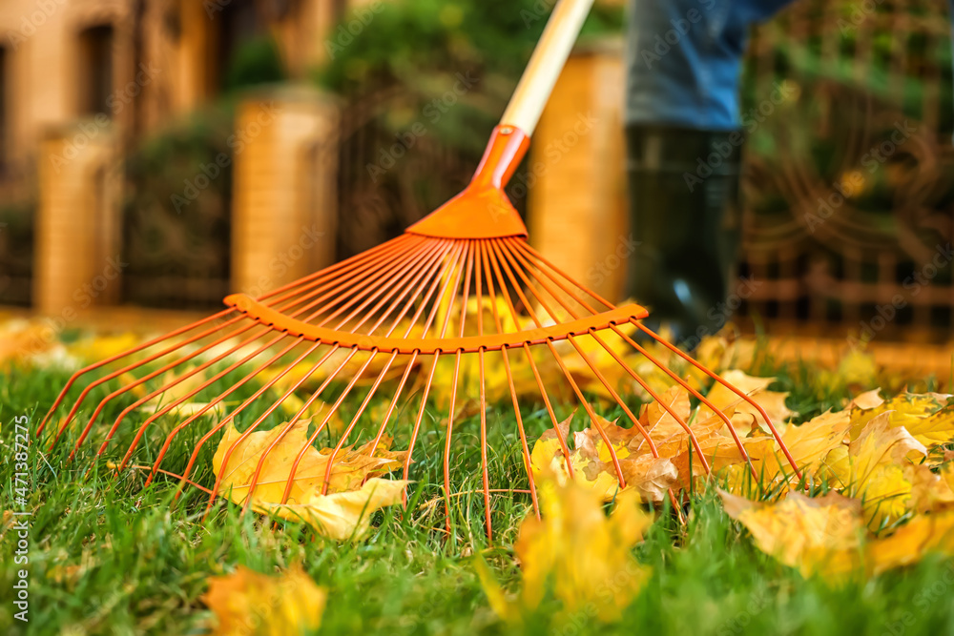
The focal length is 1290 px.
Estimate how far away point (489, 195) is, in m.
0.839
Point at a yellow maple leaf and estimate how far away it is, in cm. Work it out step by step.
Pixel: (309, 479)
Edge pixels: (212, 460), (401, 496)
Size in pixels = √((401 - 212)² + (496 - 460)²) = 192 px
Physical size ≈ 10.4 cm
Distance = focal length × physical size / size in pixels = 1290 × 10.4 / 192 = 69.9 cm
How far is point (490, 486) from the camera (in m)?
0.731
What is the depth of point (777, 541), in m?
0.621
